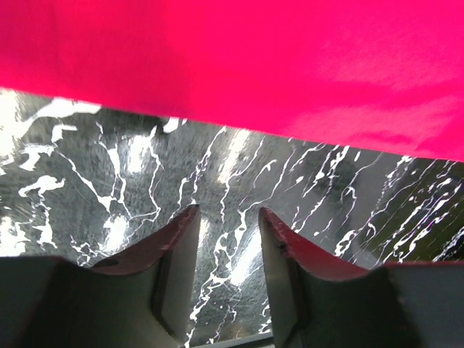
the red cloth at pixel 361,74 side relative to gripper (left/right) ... right
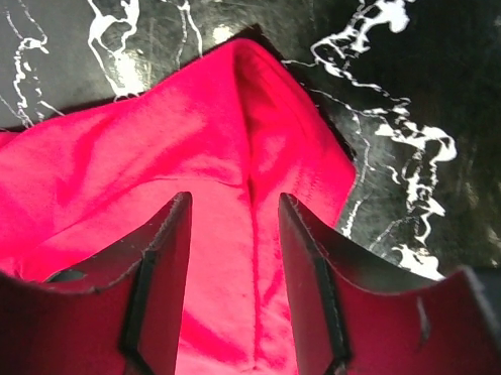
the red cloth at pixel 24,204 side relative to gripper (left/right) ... left
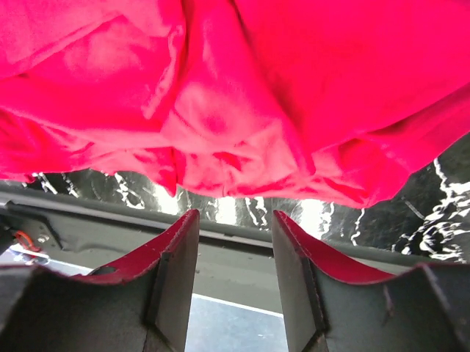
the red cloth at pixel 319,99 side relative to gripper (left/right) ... right
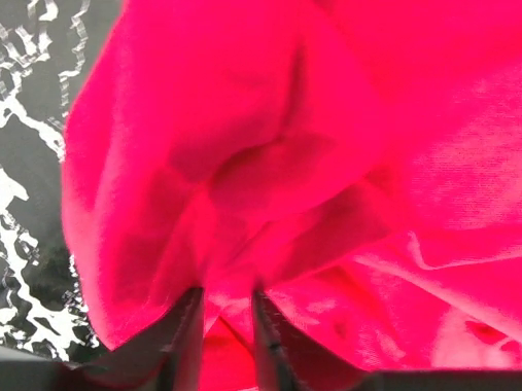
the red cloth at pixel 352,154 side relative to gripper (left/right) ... right
